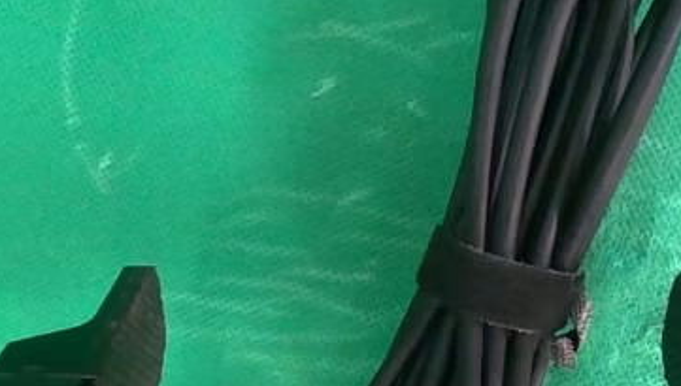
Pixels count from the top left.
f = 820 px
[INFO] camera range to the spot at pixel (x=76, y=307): 17.7 cm
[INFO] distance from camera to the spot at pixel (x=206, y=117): 17.0 cm
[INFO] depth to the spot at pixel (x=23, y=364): 12.3 cm
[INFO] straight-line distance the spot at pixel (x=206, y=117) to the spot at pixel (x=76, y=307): 5.0 cm
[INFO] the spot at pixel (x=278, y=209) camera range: 17.0 cm
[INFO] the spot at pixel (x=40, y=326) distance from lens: 17.8 cm
